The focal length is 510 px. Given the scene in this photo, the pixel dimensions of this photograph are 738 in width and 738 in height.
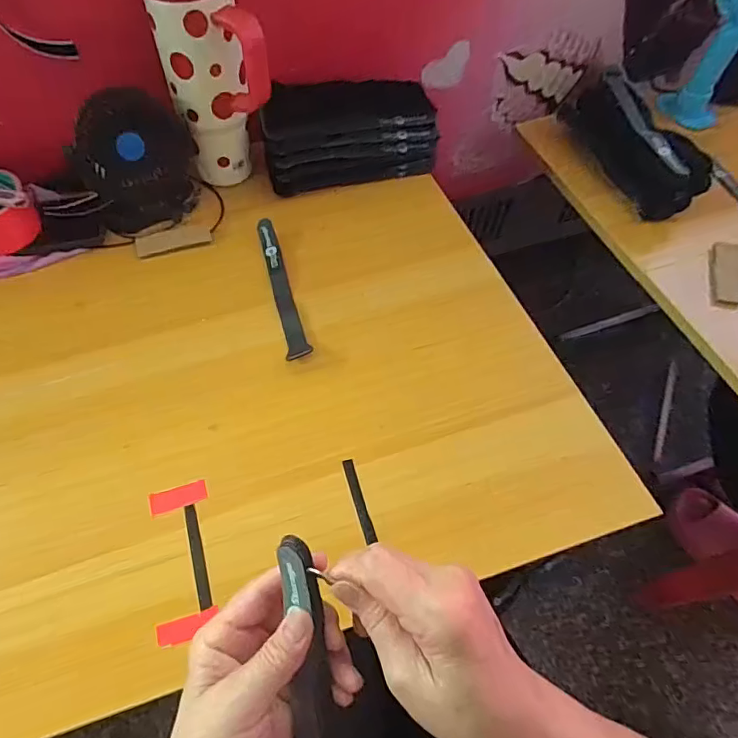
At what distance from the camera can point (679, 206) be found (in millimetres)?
666

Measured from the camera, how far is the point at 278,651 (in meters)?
0.258

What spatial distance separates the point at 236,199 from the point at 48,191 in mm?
228

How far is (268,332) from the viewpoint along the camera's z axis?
0.514 meters

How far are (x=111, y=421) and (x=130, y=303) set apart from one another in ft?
0.494

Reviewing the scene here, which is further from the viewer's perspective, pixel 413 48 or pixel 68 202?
pixel 413 48

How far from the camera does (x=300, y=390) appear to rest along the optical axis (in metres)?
0.485

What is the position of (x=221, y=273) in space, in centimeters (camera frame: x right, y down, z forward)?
(-17.0, -10.6, 55.7)

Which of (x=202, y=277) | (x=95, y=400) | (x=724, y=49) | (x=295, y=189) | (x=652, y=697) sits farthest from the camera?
(x=652, y=697)

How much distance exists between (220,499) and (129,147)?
374mm

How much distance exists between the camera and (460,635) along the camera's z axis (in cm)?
23.7

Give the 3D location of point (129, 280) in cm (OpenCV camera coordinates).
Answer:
(-27.3, -9.9, 54.9)

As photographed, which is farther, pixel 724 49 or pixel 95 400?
pixel 724 49

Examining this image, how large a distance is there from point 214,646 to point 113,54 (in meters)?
0.594

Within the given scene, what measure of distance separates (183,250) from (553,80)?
590mm

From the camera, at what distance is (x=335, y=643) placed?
276mm

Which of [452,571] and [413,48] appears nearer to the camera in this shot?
[452,571]

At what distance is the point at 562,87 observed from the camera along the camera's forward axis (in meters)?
0.798

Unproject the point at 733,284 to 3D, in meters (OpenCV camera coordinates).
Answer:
(0.395, -0.091, 0.619)

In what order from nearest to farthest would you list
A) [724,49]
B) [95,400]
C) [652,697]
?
[95,400] → [724,49] → [652,697]

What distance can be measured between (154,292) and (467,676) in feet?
1.565

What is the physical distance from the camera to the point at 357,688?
26.9cm

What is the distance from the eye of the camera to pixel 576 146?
727 mm
